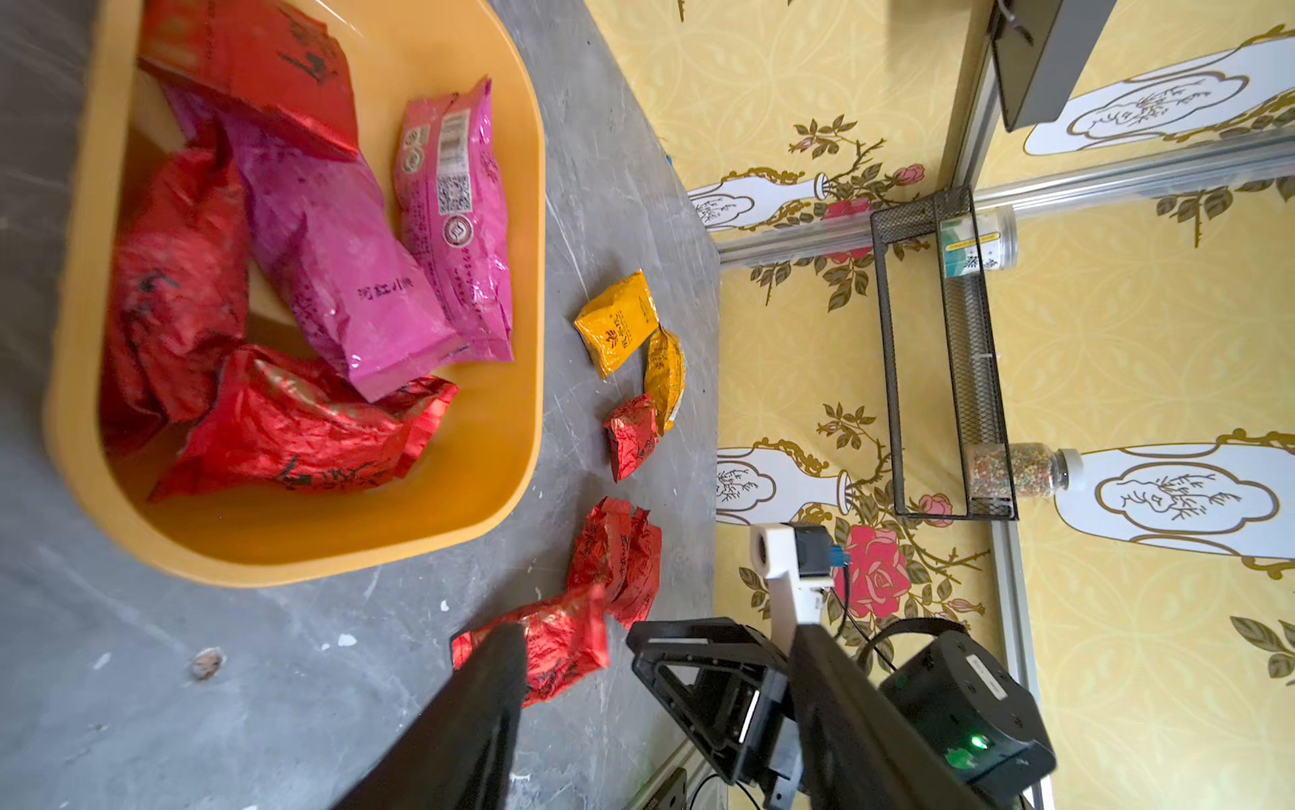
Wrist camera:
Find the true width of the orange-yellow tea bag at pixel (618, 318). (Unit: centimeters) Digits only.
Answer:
5.6
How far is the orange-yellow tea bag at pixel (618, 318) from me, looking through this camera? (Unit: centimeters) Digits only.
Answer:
41.0
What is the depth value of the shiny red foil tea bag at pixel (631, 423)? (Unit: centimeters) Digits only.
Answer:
42.1
